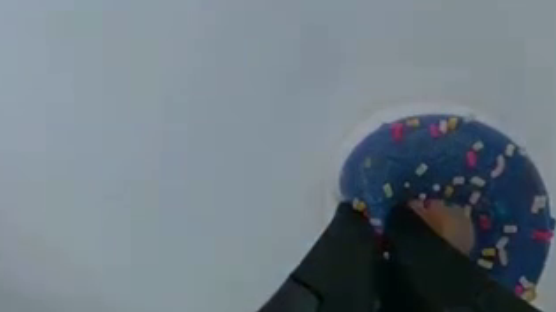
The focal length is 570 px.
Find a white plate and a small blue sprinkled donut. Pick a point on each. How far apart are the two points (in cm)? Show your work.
White plate: pixel (117, 78), depth ~ 11.0 cm
Small blue sprinkled donut: pixel (458, 187), depth ~ 10.3 cm
Offset across the image ~ 6.8 cm
Depth offset = 11.0 - 10.3 = 0.7 cm
Straight-line distance = sqrt(offset across the image**2 + depth offset**2) = sqrt(6.8**2 + 0.7**2) = 6.8 cm
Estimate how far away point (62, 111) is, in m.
0.111
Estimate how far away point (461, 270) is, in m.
0.073
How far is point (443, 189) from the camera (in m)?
0.103
